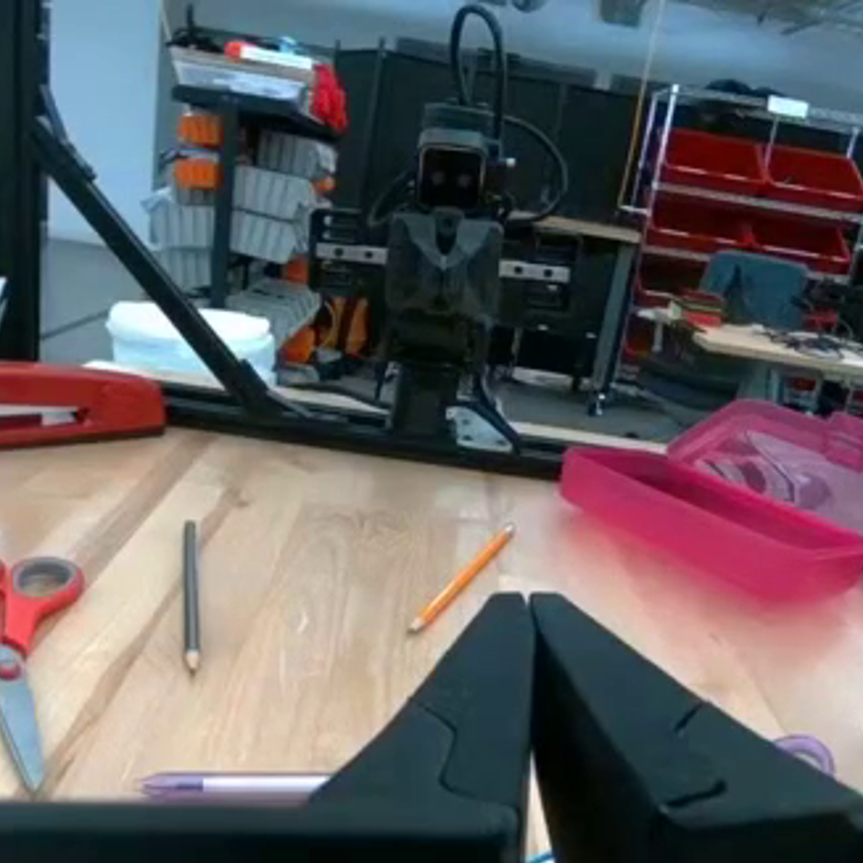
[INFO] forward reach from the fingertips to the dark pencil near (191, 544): 38 centimeters.
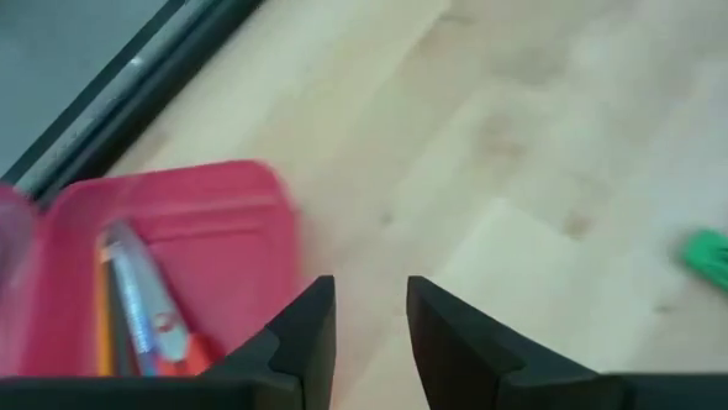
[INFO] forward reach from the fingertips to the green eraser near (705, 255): 7 centimeters.
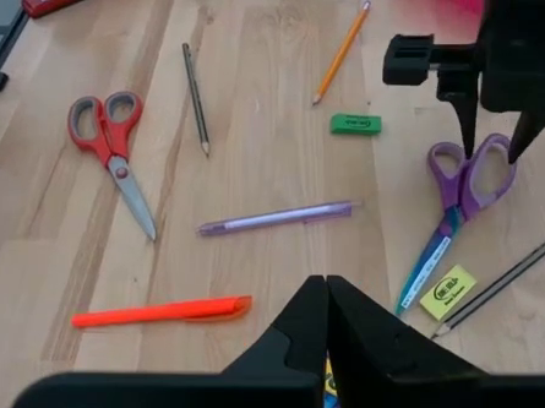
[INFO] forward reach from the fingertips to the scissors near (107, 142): 29 centimeters.
